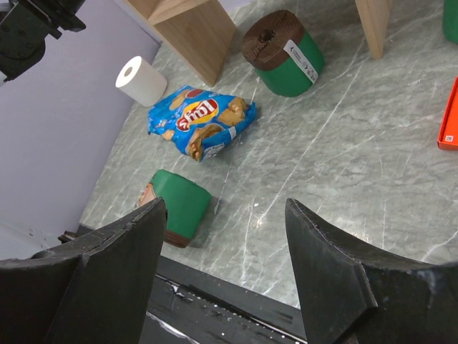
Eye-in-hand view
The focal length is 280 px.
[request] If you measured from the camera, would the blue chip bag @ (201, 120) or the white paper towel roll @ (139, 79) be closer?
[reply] Comparing how far the blue chip bag @ (201, 120) and the white paper towel roll @ (139, 79) are from the camera, the nearer is the blue chip bag.
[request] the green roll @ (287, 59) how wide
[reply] The physical width of the green roll @ (287, 59) comes out to 10.8 cm.
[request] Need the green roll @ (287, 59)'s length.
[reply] In real life, the green roll @ (287, 59) is about 15.2 cm long.
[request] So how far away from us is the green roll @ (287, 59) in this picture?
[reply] The distance between the camera and the green roll @ (287, 59) comes out to 46.7 cm.
